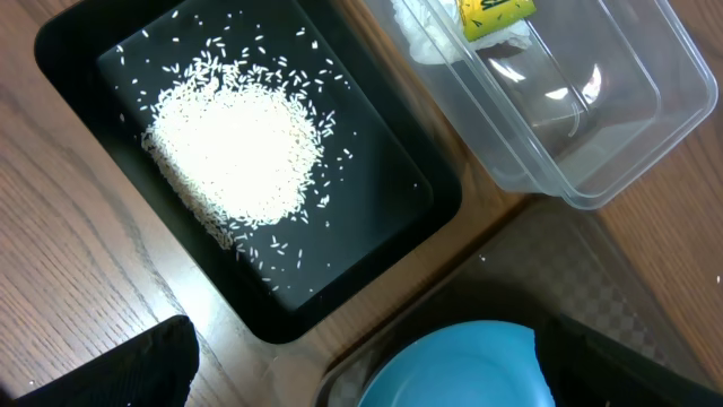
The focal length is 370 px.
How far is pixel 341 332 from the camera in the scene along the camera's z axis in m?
0.304

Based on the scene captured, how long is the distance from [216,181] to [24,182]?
0.139m

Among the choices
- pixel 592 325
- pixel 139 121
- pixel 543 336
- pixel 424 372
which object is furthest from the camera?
pixel 592 325

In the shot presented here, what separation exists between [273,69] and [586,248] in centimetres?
31.6

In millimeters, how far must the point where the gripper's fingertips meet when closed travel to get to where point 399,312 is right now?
225

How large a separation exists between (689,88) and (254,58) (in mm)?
316

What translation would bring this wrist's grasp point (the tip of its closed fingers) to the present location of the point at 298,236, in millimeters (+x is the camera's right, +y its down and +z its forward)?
(-53, -7, 201)

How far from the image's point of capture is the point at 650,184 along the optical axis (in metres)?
0.343

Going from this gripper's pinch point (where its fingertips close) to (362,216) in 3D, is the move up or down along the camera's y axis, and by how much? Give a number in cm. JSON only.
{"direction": "up", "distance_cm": 2.4}

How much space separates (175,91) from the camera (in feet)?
0.932

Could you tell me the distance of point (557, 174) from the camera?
8.90 inches

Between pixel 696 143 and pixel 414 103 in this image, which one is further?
pixel 696 143

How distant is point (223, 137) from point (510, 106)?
211mm

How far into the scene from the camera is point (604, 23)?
0.274m

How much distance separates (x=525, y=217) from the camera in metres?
0.324

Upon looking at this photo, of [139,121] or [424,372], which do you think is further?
[424,372]

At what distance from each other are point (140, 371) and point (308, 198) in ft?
0.749

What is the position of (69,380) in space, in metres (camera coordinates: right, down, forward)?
(-0.050, 0.030, 0.061)

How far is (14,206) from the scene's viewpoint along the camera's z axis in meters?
0.270

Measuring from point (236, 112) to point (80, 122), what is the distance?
0.115 meters

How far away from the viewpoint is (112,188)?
0.916ft

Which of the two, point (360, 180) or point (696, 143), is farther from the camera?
point (696, 143)

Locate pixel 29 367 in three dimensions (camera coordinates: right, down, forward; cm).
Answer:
(-25.1, 12.3, 27.2)

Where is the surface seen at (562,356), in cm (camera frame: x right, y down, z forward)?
(4.6, 3.6, 8.5)

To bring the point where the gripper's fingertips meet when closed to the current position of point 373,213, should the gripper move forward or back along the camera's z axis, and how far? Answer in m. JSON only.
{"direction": "forward", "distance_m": 0.210}

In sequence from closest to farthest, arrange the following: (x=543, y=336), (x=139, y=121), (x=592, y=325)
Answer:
(x=543, y=336) → (x=139, y=121) → (x=592, y=325)

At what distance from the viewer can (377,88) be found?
0.300 m
